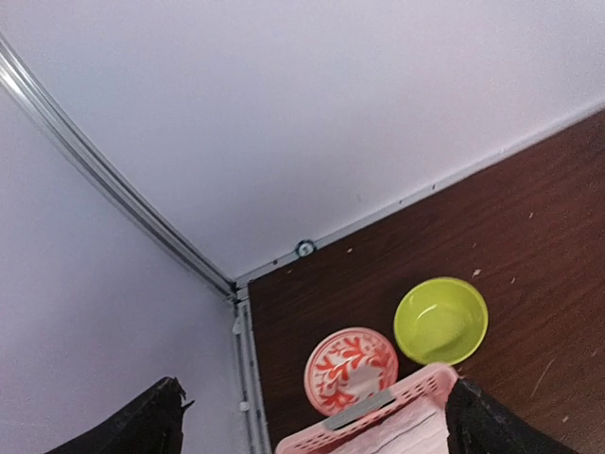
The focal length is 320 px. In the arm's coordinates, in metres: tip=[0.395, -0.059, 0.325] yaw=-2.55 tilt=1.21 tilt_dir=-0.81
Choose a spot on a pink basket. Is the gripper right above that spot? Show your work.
Pink basket: at (433, 382)
Where the gripper would land: (421, 449)
Offset right in the picture ≈ 0.027 m
Offset up in the picture ≈ 0.064 m
Picture right, in the arm's axes = (cos(yaw), sin(yaw)) = (cos(-2.55), sin(-2.55)) = (-0.830, -0.558)
Picture up, in the arm's axes = (-sin(yaw), cos(yaw)) = (0.558, -0.830)
Move = offset right × picture right + offset up × picture up = 0.027 × (-0.830, -0.558) + 0.064 × (0.558, -0.830) = (0.013, -0.068) m
Goal = tip + move = (0.395, -0.059) + (0.013, -0.068) = (0.408, -0.127) m
Length of the move = √(0.013² + (-0.068)²) = 0.069 m
Lined up (within 0.02 m)? 0.069 ≥ 0.02, so no
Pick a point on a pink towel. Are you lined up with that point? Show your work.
Pink towel: at (417, 429)
Where the gripper would land: (421, 449)
Offset right in the picture ≈ 0.004 m
Offset up in the picture ≈ 0.017 m
Picture right, in the arm's axes = (cos(yaw), sin(yaw)) = (cos(-2.55), sin(-2.55)) = (-0.830, -0.558)
Picture up, in the arm's axes = (-sin(yaw), cos(yaw)) = (0.558, -0.830)
Move = offset right × picture right + offset up × picture up = 0.004 × (-0.830, -0.558) + 0.017 × (0.558, -0.830) = (0.006, -0.016) m
Goal = tip + move = (0.395, -0.059) + (0.006, -0.016) = (0.401, -0.075) m
Length of the move = √(0.006² + (-0.016)²) = 0.017 m
Lined up (within 0.02 m)? 0.017 < 0.02, so yes
